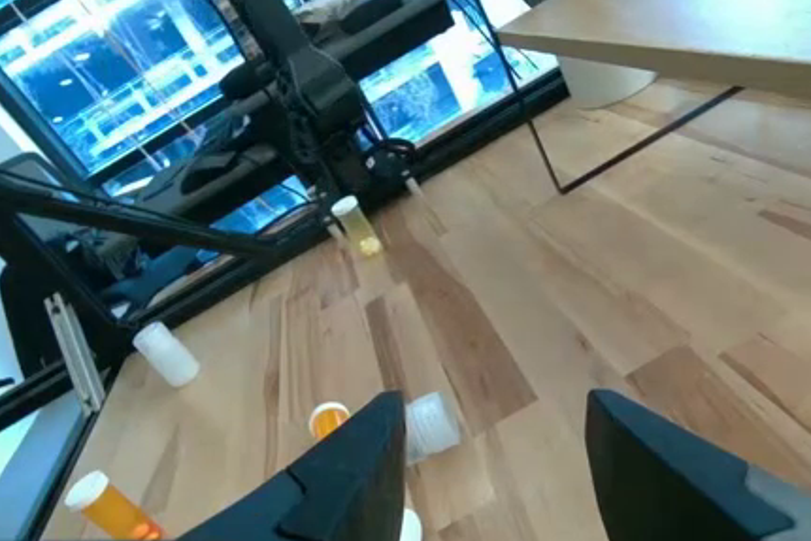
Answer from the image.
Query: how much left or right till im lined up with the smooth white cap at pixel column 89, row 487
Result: My estimate is 239 mm to the left.
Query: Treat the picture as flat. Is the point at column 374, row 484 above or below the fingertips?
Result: In the picture, the point at column 374, row 484 is below the fingertips.
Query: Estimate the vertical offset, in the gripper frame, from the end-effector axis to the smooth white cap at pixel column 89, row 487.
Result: It's 184 mm down in the gripper's frame.
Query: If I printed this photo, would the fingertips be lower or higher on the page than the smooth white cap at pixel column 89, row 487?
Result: In the photo, the fingertips appear higher than the smooth white cap at pixel column 89, row 487.
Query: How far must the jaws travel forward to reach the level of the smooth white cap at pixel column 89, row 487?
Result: Close to 224 mm.
